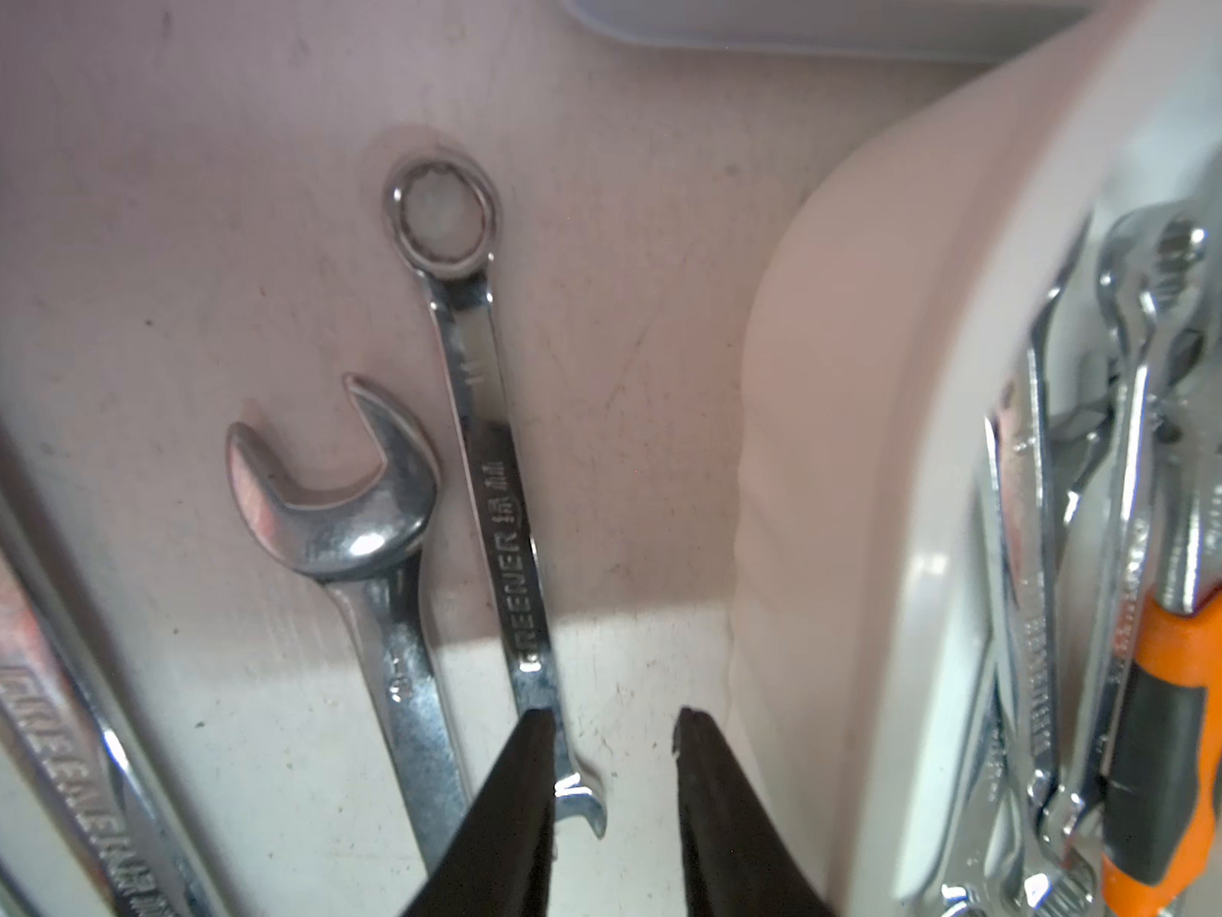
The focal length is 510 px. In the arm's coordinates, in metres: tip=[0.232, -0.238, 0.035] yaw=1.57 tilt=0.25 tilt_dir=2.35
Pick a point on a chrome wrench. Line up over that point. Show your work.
Chrome wrench: at (85, 730)
Where the gripper would land: (593, 651)
Gap right in the image ~ -0.101 m
Gap up in the image ~ -0.001 m
Image right, in the arm's axes = (cos(yaw), sin(yaw)) = (cos(1.57), sin(1.57)) = (0.001, 1.000)
Image up, in the arm's axes = (-sin(yaw), cos(yaw)) = (-1.000, 0.001)
Move = gap right * image right + gap up * image up = -0.101 * (0.001, 1.000) + (-0.001) * (-1.000, 0.001) = (0.001, -0.101) m
Goal = tip + move = (0.232, -0.238) + (0.001, -0.101) = (0.233, -0.339) m
Distance to move = sqrt(0.001**2 + (-0.101)**2) = 0.101 m
Already lined up (within 0.02 m)? 0.101 >= 0.02, so no
